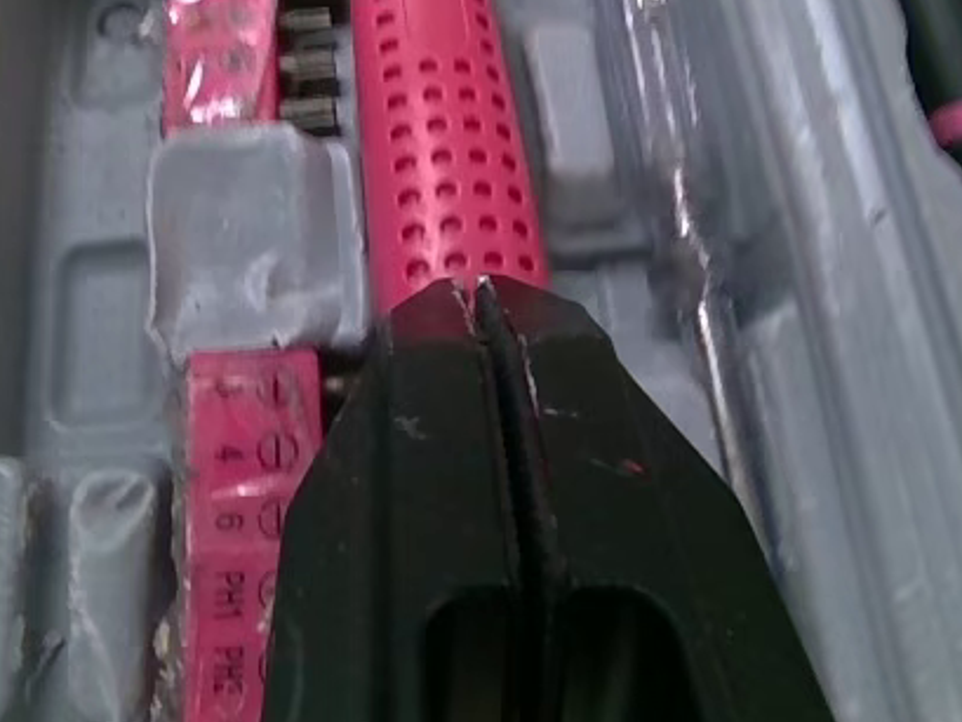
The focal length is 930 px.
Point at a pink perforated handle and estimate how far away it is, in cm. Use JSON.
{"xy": [438, 48], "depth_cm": 12.8}
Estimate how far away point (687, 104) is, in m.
0.129
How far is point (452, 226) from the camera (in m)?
0.120
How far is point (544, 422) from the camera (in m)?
0.067
